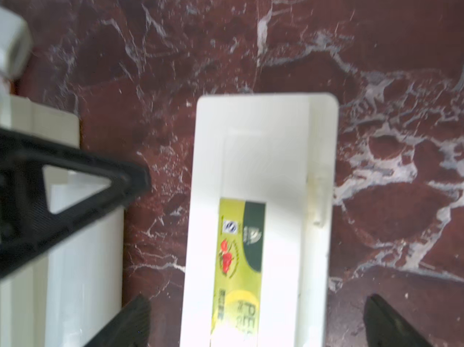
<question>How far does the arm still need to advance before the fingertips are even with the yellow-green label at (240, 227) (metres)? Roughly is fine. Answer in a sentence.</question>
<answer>Measured along the approach axis, the fingertips are short of the yellow-green label at (240, 227) by 0.06 m.</answer>
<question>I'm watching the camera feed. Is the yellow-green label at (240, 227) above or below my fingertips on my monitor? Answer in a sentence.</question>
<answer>In the image, the yellow-green label at (240, 227) is above the fingertips.</answer>
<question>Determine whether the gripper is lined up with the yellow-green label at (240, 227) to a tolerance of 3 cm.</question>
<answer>Yes</answer>
